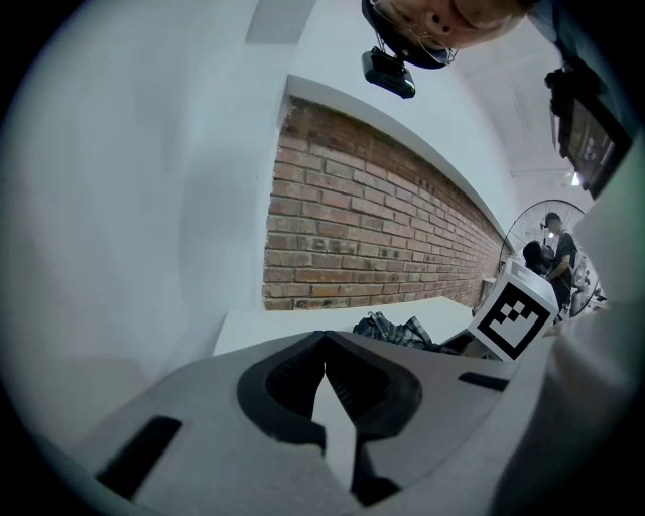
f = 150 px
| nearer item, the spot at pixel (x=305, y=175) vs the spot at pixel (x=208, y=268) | The spot at pixel (x=208, y=268) |
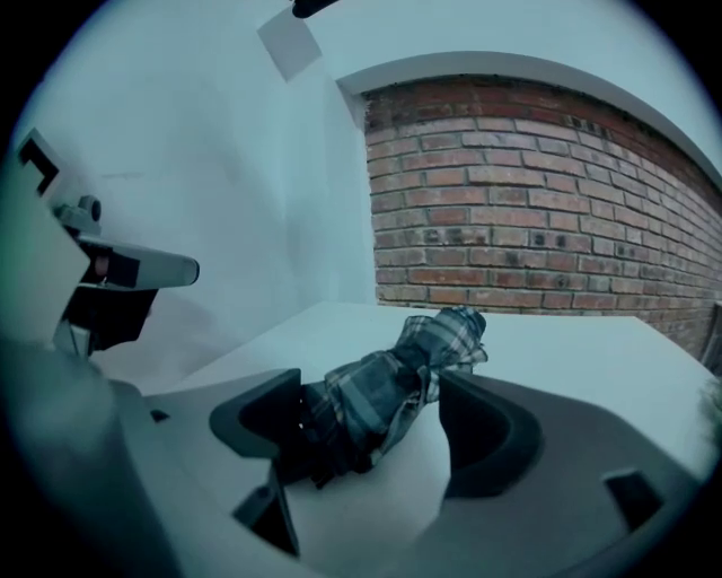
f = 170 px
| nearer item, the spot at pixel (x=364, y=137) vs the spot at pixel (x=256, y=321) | The spot at pixel (x=256, y=321) |
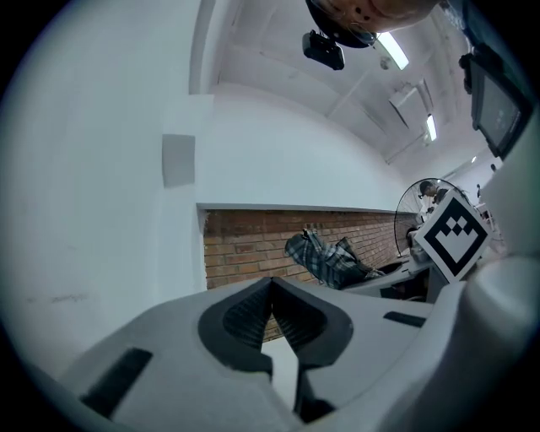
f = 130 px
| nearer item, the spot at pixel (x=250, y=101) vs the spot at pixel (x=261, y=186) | The spot at pixel (x=261, y=186) |
